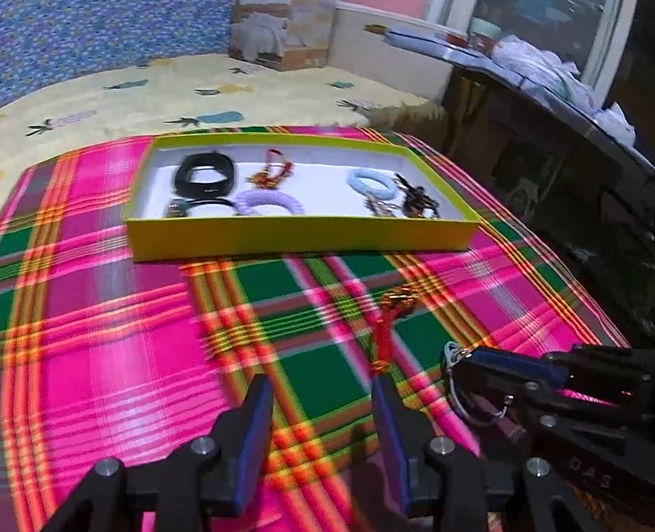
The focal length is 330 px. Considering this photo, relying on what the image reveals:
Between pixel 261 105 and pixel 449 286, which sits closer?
pixel 449 286

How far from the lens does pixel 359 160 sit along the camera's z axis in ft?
1.177

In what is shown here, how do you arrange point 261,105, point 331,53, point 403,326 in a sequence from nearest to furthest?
point 403,326 → point 261,105 → point 331,53

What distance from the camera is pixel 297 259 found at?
226 millimetres

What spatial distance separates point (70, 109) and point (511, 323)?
3.549ft

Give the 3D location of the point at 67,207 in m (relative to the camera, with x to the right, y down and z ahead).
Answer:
(-0.228, -0.059, 0.220)

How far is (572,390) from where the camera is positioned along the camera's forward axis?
14.2 cm

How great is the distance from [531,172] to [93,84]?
1.728 metres

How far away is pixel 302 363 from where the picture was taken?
0.544 ft

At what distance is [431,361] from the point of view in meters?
0.184

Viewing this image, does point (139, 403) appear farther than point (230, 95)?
No

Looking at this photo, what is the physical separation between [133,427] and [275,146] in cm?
28.4

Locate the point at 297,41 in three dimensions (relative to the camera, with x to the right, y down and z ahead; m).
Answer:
(-0.122, -0.982, 1.187)

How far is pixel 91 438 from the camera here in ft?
0.348

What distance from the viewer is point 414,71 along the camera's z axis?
1185 millimetres

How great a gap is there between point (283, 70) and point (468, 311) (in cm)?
136.8

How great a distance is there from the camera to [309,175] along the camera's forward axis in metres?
0.322

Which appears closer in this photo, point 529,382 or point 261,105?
point 529,382

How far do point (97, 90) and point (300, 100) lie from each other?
0.701 meters

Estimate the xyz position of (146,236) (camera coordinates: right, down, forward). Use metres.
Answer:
(-0.112, -0.020, 0.182)

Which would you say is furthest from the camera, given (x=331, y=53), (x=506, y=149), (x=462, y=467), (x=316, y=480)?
(x=331, y=53)

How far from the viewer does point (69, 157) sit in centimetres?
28.2

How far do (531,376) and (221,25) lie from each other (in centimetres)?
173.0
